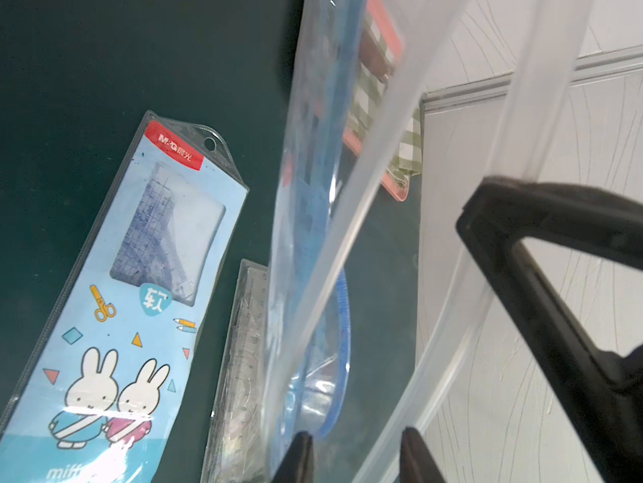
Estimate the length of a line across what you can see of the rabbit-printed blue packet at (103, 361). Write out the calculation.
Actual size ≈ 8.1 cm
Edges: (43, 333), (181, 398)
Apparent size = √((181 − 43)² + (398 − 333)²) = 153 px
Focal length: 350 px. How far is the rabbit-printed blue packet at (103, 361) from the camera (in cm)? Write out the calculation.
Distance = focal length × actual size ÷ apparent size = 350 × 8.1 ÷ 153 = 18.5 cm
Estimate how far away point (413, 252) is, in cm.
65.5
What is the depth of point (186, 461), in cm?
23.8
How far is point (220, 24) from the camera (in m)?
0.26
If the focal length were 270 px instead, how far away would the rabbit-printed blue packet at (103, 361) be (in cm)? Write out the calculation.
Distance = focal length × actual size ÷ apparent size = 270 × 8.1 ÷ 153 = 14.3 cm
